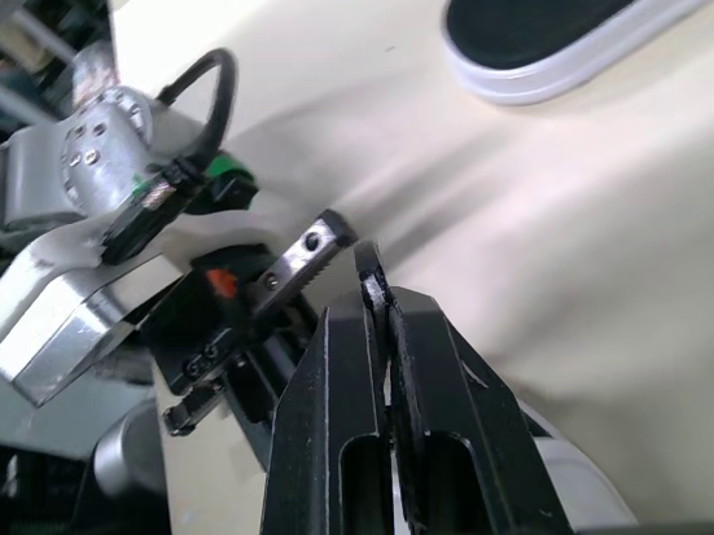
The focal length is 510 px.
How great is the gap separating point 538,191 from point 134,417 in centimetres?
35.7

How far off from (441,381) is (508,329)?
0.350ft

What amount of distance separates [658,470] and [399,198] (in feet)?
0.435

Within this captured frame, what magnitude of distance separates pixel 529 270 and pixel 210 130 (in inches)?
4.47

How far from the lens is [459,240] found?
19.4 cm

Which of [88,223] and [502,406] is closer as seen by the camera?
[502,406]

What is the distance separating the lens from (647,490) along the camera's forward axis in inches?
5.35

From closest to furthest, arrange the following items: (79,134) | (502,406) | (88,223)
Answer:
(502,406), (88,223), (79,134)

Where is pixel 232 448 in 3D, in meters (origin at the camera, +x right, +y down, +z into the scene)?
(-0.053, 0.078, 0.214)

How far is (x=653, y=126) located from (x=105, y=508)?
0.411 metres

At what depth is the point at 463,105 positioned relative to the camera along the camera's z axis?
0.216 m

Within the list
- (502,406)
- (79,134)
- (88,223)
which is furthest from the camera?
(79,134)

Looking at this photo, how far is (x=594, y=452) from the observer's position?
14.5 cm

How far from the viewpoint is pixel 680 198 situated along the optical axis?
0.523 ft

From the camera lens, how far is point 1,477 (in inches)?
16.37

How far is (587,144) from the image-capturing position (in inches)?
7.16

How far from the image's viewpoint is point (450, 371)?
0.072m

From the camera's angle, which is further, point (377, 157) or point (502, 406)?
point (377, 157)

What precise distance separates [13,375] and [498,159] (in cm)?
17.5

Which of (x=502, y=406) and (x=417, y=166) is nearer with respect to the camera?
(x=502, y=406)

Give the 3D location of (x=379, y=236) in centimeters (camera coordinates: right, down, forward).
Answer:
(0.9, -1.3, 21.5)

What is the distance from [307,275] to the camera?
0.566ft

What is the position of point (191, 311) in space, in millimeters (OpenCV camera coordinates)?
(-57, 15, 173)
